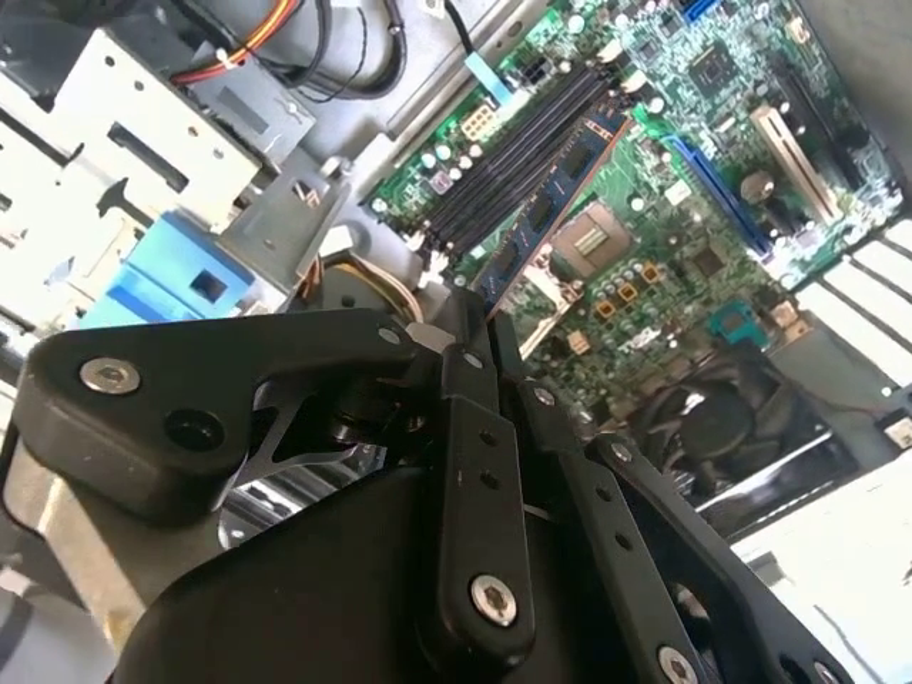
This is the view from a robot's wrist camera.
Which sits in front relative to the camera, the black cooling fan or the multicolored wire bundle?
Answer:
the multicolored wire bundle
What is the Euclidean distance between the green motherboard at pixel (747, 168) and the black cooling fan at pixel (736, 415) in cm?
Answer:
15.1 cm
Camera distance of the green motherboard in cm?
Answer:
34.2 cm
